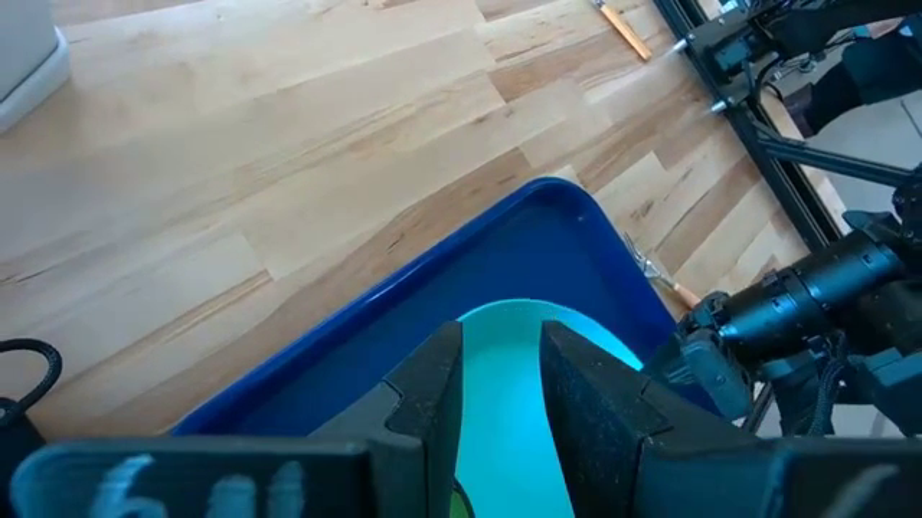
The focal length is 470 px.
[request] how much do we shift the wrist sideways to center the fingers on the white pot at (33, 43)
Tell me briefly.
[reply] For the white pot at (33, 43): 261 millimetres left.
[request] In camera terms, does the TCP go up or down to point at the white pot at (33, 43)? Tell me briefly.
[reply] It's up.
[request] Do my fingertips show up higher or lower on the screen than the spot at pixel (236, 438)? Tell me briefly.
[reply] The fingertips are higher in the camera image.
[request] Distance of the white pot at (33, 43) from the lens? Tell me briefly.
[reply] Its depth is about 269 millimetres.
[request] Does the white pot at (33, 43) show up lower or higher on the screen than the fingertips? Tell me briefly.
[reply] In the 2D image, the white pot at (33, 43) appears higher than the fingertips.
